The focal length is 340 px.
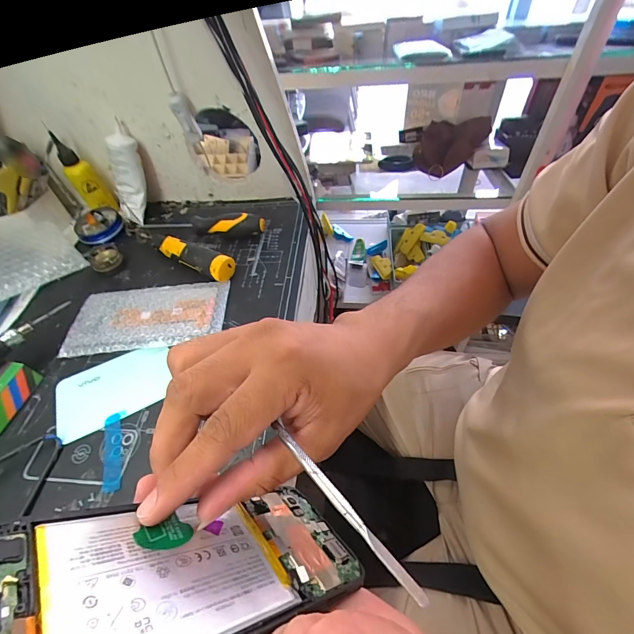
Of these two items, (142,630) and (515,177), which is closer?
(142,630)

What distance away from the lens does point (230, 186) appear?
49.4cm

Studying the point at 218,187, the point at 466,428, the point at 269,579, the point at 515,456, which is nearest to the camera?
the point at 269,579

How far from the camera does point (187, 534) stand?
155mm

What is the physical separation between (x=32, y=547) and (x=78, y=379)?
0.857 ft

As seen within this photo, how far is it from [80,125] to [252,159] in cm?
44.7

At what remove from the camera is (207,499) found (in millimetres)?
158

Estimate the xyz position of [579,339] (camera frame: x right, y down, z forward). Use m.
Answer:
(0.164, 0.014, 0.212)

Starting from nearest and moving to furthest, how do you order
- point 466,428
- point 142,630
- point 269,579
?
point 142,630 → point 269,579 → point 466,428

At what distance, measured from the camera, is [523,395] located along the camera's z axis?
269 millimetres

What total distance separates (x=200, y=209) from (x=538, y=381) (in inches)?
18.55

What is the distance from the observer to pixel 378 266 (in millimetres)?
1007

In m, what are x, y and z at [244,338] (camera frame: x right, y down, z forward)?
(-0.037, 0.011, 0.174)

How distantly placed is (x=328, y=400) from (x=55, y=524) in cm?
12.1

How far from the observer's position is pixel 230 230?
0.453 metres

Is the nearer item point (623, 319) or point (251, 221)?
point (623, 319)

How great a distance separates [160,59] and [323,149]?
681 millimetres

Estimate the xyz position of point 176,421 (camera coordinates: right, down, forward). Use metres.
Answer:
(-0.065, 0.049, 0.158)

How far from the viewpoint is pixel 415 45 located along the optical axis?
2.037 ft

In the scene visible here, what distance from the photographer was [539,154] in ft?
2.087

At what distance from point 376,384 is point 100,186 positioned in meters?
0.480

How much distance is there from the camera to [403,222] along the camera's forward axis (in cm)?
112.5

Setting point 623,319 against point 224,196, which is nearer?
point 623,319
